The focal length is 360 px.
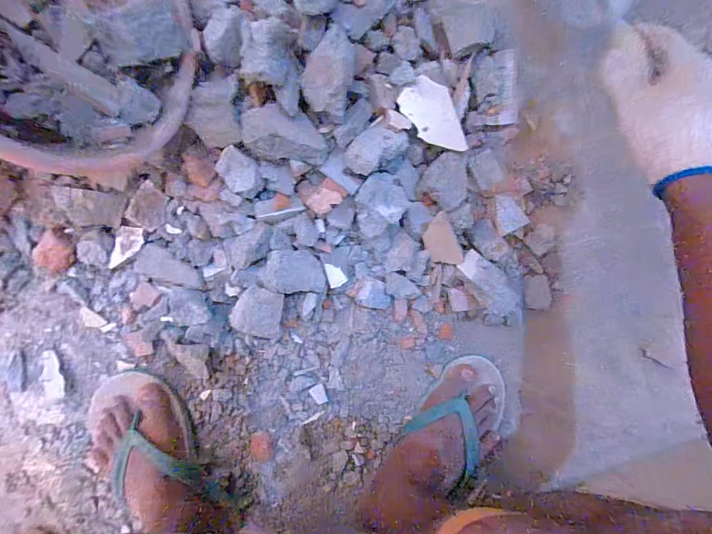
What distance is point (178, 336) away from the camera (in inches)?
17.43

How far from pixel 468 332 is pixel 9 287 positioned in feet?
1.898

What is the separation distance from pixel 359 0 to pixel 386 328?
1.223 feet

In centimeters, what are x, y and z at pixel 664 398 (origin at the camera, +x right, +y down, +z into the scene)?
(41.1, 17.4, 48.0)

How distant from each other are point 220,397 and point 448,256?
350 mm

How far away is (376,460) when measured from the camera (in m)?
0.489

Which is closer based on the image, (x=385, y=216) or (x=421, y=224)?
(x=385, y=216)

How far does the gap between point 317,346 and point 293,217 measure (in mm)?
172

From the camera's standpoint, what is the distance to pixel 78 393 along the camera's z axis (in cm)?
45.5

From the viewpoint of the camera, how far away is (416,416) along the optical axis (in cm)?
49.2

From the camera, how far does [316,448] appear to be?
0.492 meters

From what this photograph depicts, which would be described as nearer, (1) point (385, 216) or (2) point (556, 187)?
(1) point (385, 216)

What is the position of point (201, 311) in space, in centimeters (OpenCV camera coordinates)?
(-18.8, 5.4, 43.7)

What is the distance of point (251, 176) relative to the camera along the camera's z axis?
1.293 feet

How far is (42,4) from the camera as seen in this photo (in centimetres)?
28.6

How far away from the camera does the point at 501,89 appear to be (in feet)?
1.435

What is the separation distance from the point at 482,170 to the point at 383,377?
0.301 metres

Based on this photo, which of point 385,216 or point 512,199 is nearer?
point 385,216

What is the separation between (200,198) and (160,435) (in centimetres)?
30.2

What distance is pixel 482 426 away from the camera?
0.477 meters

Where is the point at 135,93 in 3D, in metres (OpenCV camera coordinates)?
(-0.199, -0.157, 0.326)
